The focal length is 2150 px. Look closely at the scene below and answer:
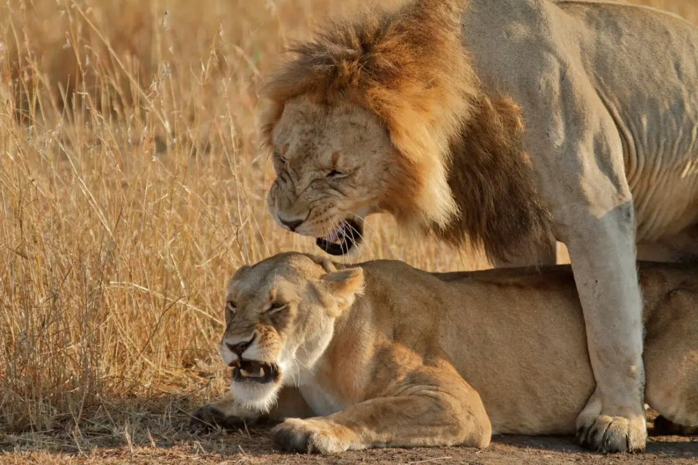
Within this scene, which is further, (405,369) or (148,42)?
(148,42)

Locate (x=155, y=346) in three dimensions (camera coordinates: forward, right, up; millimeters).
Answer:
(10445, -940, -555)

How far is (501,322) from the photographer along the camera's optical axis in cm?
926

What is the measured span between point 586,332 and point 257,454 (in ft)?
5.81

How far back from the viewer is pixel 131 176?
11.5m

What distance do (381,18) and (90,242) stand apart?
214 cm

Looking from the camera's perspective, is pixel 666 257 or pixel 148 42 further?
pixel 148 42

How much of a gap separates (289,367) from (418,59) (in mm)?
1384

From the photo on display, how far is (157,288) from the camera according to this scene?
10.8 metres

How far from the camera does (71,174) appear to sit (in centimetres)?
1107

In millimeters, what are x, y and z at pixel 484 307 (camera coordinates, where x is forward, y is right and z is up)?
(9266, 586, -322)

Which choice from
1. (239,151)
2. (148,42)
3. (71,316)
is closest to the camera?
(71,316)

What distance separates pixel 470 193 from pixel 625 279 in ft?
2.66

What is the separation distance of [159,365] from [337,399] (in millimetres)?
2080

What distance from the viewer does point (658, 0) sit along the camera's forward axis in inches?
1053

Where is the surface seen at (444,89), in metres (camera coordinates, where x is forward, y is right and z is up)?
(8.42, 0.37, 0.56)

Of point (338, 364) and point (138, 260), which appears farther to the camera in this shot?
point (138, 260)

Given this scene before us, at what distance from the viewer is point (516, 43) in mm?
8750

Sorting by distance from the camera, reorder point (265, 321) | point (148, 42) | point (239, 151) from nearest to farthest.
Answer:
1. point (265, 321)
2. point (239, 151)
3. point (148, 42)

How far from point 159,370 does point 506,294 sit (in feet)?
6.20

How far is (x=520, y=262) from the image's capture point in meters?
10.0

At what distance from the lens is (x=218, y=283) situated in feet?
37.7

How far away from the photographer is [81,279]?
31.3ft
